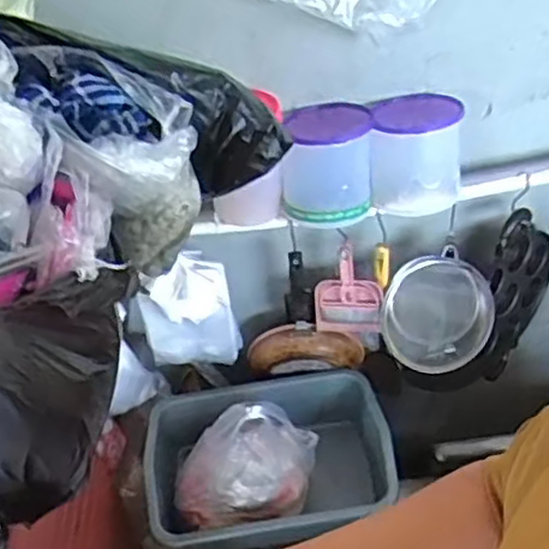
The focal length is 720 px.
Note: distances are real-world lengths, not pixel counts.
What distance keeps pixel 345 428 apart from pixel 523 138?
2.076 feet

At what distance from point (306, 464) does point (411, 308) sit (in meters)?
0.328

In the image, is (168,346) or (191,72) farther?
(168,346)

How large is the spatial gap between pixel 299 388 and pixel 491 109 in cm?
60.6

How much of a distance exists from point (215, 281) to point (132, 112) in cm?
52.3

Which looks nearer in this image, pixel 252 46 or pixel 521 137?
pixel 252 46

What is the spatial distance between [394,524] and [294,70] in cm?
86.4

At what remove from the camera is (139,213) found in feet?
2.364

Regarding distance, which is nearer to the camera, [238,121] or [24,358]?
[24,358]

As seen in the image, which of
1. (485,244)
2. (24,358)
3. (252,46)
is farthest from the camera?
(485,244)

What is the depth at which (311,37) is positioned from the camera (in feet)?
3.620

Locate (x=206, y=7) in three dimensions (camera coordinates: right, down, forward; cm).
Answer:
(-9.9, -38.6, 107.4)

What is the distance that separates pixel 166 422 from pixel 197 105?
0.779 metres

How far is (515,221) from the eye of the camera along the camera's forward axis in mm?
1236

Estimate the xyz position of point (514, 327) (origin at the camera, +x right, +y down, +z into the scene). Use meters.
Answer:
(0.484, 0.107, 1.438)

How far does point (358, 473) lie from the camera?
140.7 centimetres

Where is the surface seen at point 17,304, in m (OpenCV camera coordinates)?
(-0.201, 0.024, 0.564)

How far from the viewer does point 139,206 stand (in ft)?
2.339

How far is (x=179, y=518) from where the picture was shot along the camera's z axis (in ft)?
3.925

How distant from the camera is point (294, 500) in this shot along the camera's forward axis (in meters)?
1.199

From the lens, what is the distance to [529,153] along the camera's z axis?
1254 mm

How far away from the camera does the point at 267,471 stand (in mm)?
1184

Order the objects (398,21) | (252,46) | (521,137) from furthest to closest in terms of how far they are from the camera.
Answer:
(521,137) → (252,46) → (398,21)
